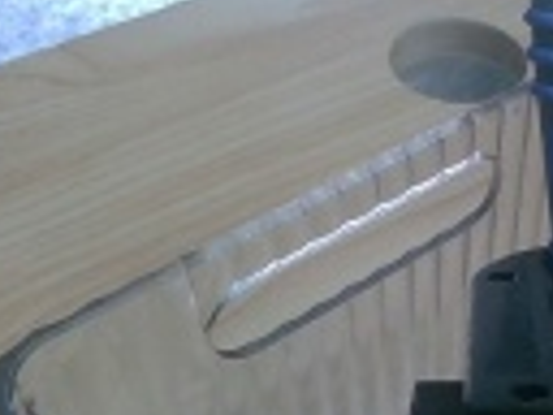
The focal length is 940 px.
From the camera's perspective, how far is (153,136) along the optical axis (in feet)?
1.04

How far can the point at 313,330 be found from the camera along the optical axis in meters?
0.14

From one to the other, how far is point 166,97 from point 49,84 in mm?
38

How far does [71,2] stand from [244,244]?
4.231ft

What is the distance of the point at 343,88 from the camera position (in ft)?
1.07

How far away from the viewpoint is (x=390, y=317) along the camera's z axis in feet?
0.51

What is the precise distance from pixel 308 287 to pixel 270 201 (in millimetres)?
145

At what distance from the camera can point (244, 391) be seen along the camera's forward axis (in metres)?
0.14

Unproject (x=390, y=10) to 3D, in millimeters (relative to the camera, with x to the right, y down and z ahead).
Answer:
(44, -74, 359)

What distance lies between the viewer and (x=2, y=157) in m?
0.31

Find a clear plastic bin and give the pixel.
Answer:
[304, 226]

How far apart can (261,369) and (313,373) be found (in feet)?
0.04

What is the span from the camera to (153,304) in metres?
0.12

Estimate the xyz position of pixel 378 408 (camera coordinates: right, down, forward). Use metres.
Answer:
(0.019, 0.037, 0.169)

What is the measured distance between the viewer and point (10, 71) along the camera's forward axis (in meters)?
0.34
